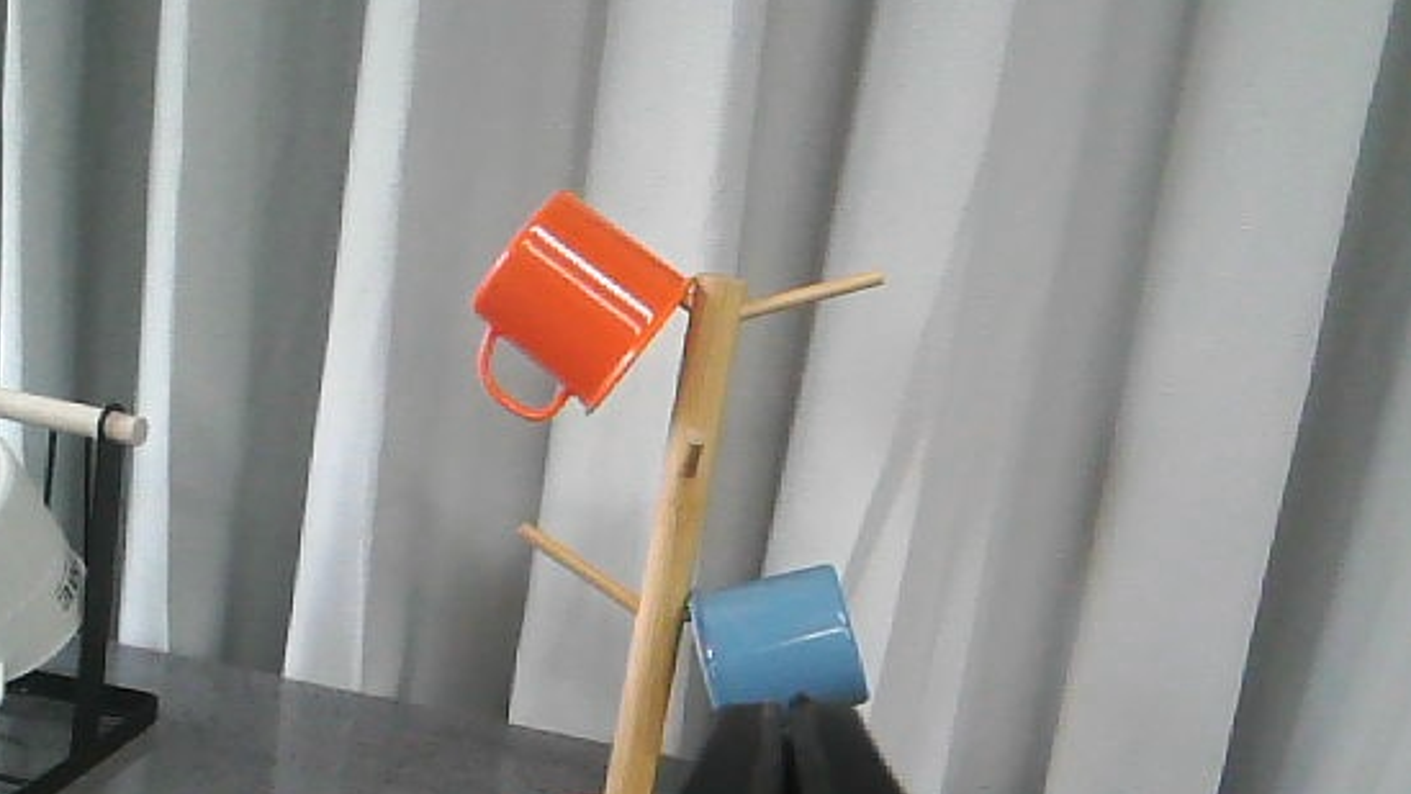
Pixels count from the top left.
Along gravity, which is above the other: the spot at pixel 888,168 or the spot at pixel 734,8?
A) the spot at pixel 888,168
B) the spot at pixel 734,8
B)
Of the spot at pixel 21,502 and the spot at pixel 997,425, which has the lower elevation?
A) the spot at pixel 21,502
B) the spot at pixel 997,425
A)
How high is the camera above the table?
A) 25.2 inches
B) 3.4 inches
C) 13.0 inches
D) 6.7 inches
C)
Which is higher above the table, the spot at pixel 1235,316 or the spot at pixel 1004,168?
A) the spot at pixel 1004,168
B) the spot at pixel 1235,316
A)
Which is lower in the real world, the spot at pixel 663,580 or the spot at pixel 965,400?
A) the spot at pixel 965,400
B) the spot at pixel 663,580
B)
